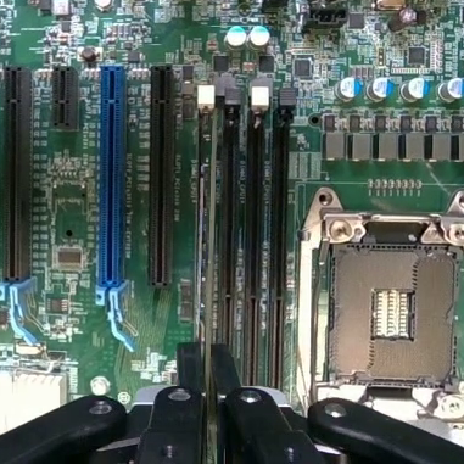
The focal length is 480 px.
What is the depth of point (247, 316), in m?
0.198
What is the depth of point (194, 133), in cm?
20.2
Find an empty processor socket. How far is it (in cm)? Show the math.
Location: (392, 306)
Endpoints: (390, 383), (394, 245)
Size in pixels = sqrt((394 - 390)^2 + (383 - 245)^2) = 138 px
Physical size: about 5.8 cm
Depth = focal length * physical size / size in pixels = 480 * 5.8 / 138 = 20.2 cm
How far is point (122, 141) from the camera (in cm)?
20.0
